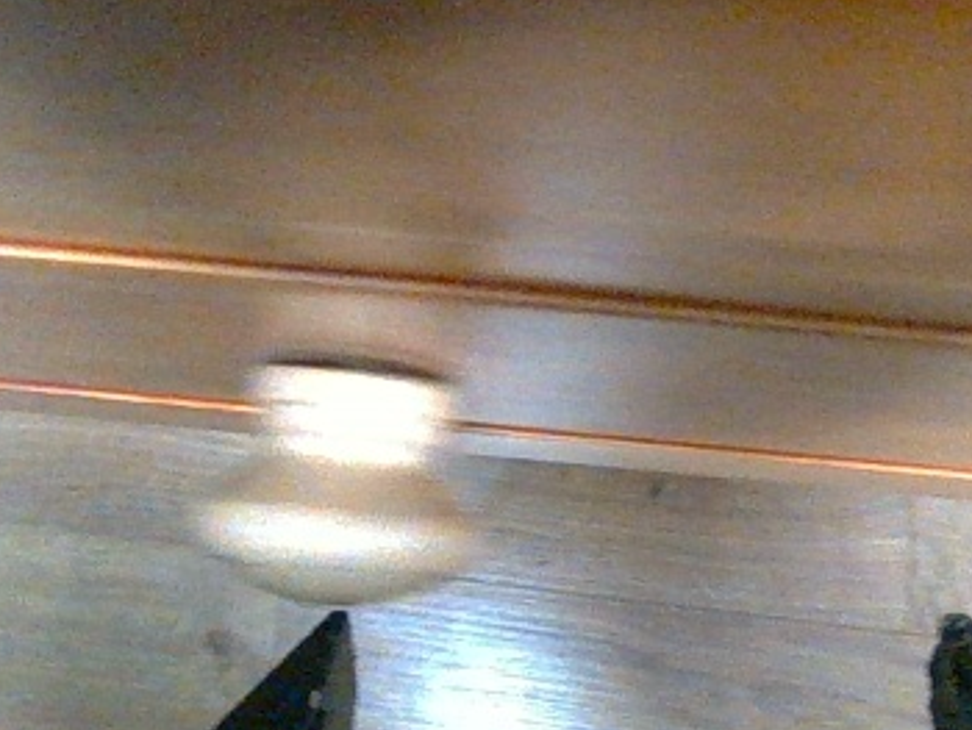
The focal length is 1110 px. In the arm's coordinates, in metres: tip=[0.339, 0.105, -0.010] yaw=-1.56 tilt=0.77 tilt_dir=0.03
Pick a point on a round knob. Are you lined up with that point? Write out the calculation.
Round knob: at (342, 484)
Where the gripper would land if lowered straight down: (569, 661)
Offset right in the picture ≈ -0.024 m
Offset up in the picture ≈ 0.012 m
Picture right, in the arm's axes = (cos(yaw), sin(yaw)) = (cos(-1.56), sin(-1.56)) = (0.011, -1.000)
Picture up, in the arm's axes = (-sin(yaw), cos(yaw)) = (1.000, 0.011)
Move = offset right · picture right + offset up · picture up = -0.024 · (0.011, -1.000) + 0.012 · (1.000, 0.011) = (0.012, 0.024) m
Target = tip + move = (0.339, 0.105) + (0.012, 0.024) = (0.351, 0.129) m
Distance to move = √(0.012² + 0.024²) = 0.027 m
Lined up (within 0.02 m)? 0.027 ≥ 0.02, so no
